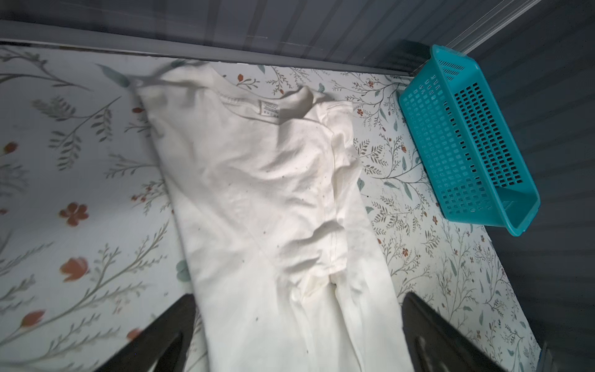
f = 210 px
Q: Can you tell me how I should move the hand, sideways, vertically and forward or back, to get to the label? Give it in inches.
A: 1.4 in left, 1.9 in up, 9.7 in forward
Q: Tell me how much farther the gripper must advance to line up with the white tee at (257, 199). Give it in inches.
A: 6.0 in
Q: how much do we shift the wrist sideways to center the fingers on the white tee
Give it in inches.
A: 1.8 in left
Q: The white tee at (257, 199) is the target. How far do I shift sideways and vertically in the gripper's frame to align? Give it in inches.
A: 1.8 in left, 1.4 in down
